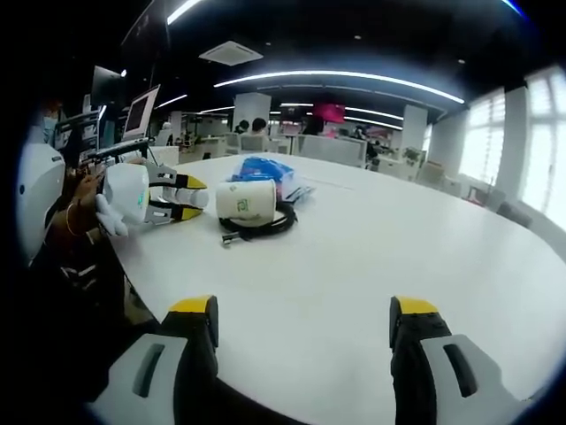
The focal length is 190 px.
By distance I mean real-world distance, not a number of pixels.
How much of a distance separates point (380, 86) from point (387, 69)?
0.800 m

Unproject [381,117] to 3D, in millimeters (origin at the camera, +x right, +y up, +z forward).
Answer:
(2428, 2741, 4344)

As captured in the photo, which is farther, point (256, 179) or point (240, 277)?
point (256, 179)

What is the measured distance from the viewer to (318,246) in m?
0.263

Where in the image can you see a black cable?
[260,230]

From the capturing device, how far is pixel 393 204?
50.0 centimetres

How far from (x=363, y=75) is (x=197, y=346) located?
4.636m

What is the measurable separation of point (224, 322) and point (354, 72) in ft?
15.007

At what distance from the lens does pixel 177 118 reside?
4424 millimetres

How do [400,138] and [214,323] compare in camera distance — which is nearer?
[214,323]

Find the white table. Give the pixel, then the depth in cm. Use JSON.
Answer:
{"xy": [371, 257], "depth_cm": 24.8}

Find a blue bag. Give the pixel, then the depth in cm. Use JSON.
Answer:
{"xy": [262, 169], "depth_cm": 42.1}

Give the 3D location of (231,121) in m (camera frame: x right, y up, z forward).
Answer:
(-1.944, 2.779, 4.856)

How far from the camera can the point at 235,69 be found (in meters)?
3.416

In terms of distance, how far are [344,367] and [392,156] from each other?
12.043ft

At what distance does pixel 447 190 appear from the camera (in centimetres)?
227.4

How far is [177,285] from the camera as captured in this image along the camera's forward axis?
155mm

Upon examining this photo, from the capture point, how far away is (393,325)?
79 mm

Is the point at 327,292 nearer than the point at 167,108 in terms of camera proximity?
Yes

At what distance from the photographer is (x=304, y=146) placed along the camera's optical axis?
1.721 metres

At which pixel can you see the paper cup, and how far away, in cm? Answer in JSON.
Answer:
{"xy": [247, 200], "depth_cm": 25.9}
